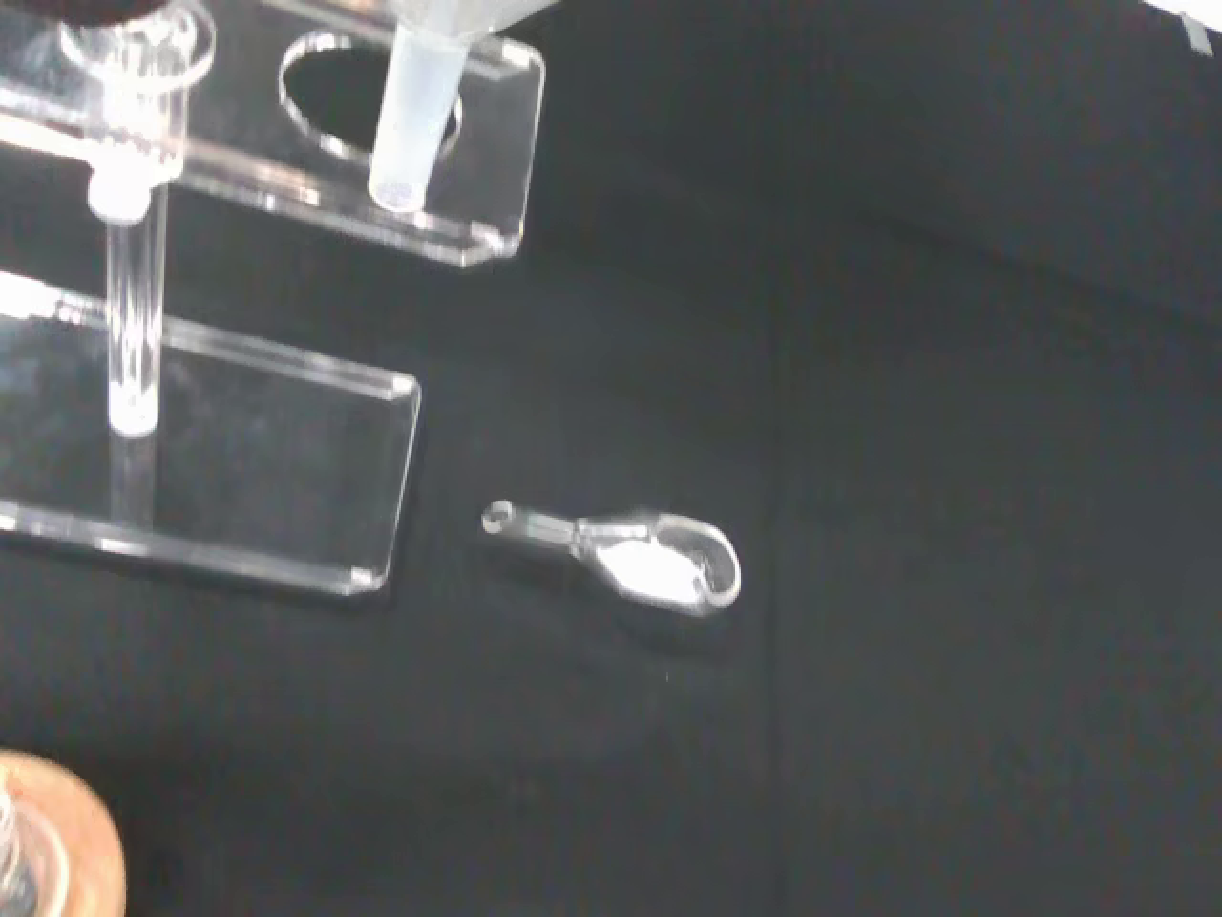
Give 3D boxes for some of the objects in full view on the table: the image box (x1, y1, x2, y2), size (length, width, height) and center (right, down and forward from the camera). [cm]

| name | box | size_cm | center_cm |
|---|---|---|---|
| clear glass spoon | [481, 501, 741, 617] | [10.4, 2.9, 2.3] | [0.2, 3.6, 46.1] |

